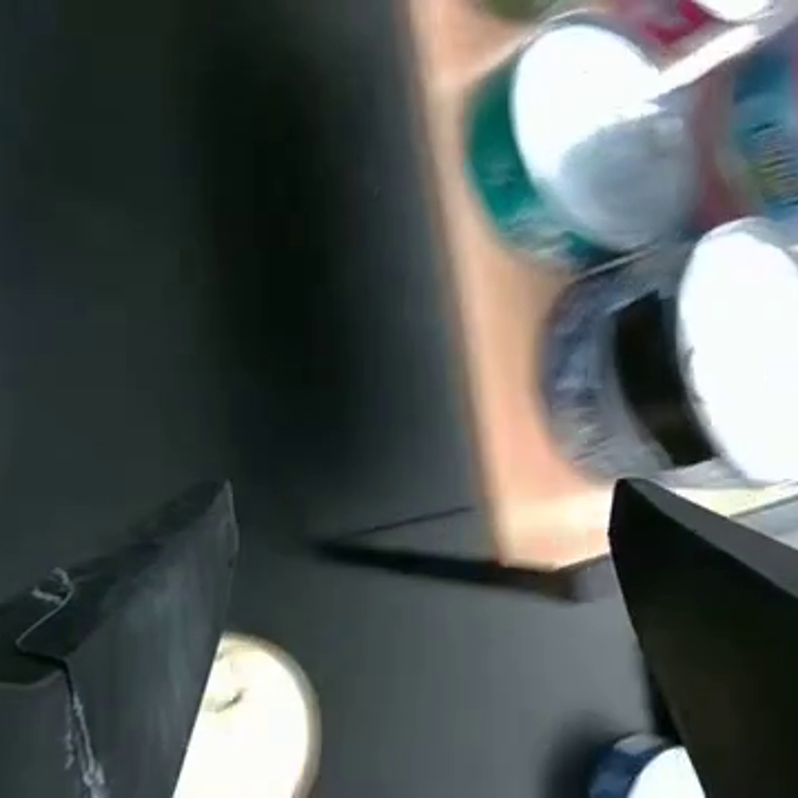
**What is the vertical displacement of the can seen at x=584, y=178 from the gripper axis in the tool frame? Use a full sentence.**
The TCP, moving up or down in the tool frame to center on the can seen at x=584, y=178, needs to go 3.9 cm up.

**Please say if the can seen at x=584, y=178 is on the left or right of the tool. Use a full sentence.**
Measured against the claw, the can seen at x=584, y=178 lies right.

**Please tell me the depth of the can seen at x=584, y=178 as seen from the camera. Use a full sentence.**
Measured from the camera, the can seen at x=584, y=178 is 24.2 cm away.

